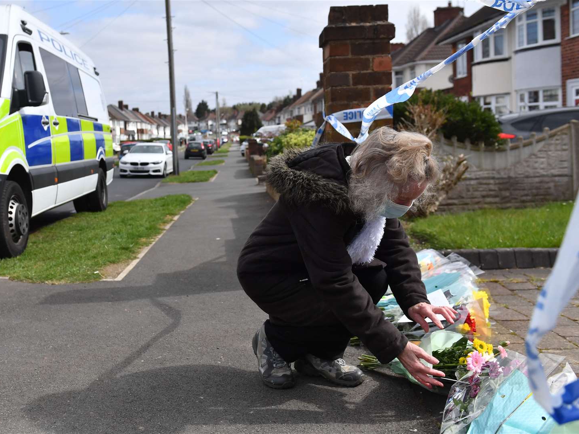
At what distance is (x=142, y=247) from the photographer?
720cm

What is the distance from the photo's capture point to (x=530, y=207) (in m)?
9.55

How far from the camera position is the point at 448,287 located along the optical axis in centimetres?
413

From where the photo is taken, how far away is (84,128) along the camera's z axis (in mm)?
9419

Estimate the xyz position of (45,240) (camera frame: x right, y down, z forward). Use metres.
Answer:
(-3.07, 0.30, 7.70)

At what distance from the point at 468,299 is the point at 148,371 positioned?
200 centimetres

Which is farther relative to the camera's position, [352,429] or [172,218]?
[172,218]

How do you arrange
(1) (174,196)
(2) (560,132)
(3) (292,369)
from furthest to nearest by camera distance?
(1) (174,196)
(2) (560,132)
(3) (292,369)

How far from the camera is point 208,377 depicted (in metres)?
3.40

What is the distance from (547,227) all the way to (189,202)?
7.35 m

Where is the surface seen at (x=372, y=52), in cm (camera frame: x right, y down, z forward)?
(80, -159, 591)

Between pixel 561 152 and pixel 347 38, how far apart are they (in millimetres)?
5356

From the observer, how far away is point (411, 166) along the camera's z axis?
2.61 m

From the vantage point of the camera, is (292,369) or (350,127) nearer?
(292,369)

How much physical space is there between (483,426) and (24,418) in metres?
2.09

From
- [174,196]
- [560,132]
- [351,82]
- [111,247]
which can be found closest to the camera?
[351,82]

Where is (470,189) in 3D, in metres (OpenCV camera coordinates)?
(2.76, -0.42, 9.34)

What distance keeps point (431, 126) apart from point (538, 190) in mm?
2563

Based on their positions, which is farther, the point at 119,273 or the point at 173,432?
the point at 119,273

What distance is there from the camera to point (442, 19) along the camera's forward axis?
48105mm

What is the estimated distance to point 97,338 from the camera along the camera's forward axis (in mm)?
4038

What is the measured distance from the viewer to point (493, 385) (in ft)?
8.85

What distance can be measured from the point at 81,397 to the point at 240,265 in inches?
41.5
